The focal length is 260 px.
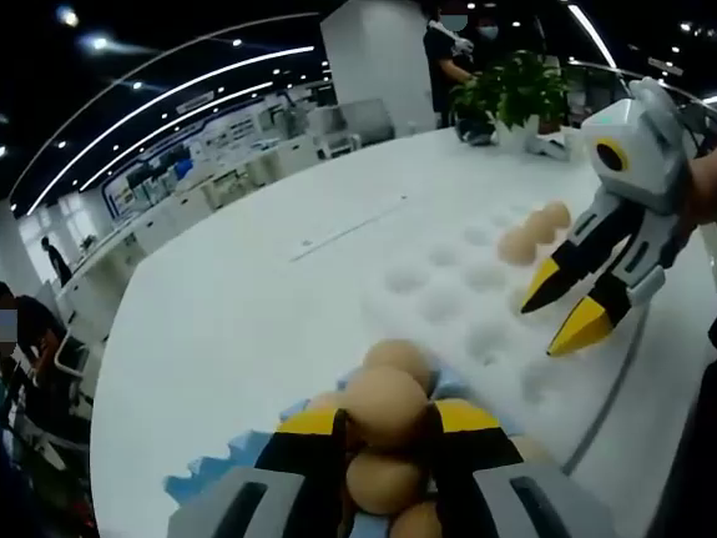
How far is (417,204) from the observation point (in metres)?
0.454

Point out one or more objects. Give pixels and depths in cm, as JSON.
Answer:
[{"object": "tabletop", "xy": [225, 316], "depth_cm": 32.4}, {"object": "egg", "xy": [385, 403], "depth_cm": 10.3}]

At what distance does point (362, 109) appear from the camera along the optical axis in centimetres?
237.3

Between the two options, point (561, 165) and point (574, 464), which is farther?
point (561, 165)

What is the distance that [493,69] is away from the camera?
557mm

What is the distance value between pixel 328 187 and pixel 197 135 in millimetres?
4696

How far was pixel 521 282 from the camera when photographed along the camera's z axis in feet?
0.658

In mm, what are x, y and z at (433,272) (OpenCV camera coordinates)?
(71, 3, 244)

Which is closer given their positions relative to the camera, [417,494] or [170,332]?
[417,494]

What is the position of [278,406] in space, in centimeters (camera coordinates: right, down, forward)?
(-7.1, 11.6, 19.8)

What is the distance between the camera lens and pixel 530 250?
0.220 meters

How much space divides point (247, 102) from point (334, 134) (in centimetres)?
267.3

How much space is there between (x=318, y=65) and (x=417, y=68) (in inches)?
106.17

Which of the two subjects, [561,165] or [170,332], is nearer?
[170,332]

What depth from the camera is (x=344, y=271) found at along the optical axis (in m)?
0.336

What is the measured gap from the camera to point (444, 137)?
0.959 meters

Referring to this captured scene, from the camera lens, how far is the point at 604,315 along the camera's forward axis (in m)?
0.105

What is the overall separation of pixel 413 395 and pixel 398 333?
0.284 feet
